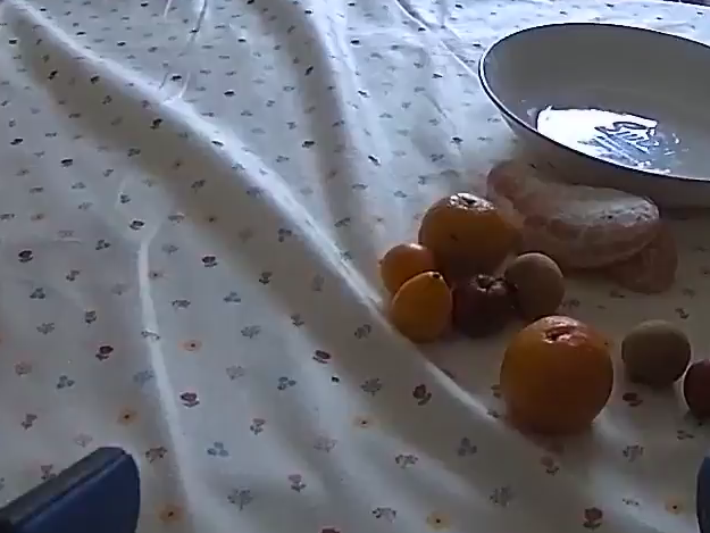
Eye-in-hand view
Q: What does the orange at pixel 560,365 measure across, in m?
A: approx. 0.042 metres
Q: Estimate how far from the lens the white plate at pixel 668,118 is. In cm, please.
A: approx. 51.7 centimetres
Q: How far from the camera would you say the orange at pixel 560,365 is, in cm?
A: approx. 29.8 centimetres
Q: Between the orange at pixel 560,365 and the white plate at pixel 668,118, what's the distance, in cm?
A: approx. 27.5 centimetres
